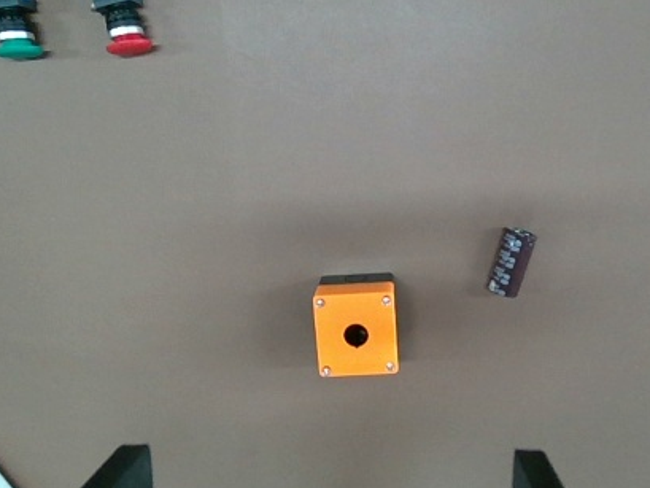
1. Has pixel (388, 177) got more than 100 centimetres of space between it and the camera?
no
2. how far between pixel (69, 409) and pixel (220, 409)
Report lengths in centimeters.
16.0
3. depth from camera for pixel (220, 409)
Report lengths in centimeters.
65.3
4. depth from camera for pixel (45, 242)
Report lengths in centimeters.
62.4
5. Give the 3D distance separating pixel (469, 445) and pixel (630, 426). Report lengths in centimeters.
16.9
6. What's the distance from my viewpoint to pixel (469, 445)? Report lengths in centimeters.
63.8
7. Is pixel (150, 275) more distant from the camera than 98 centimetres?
no
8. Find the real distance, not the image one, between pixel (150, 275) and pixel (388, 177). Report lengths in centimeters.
25.4
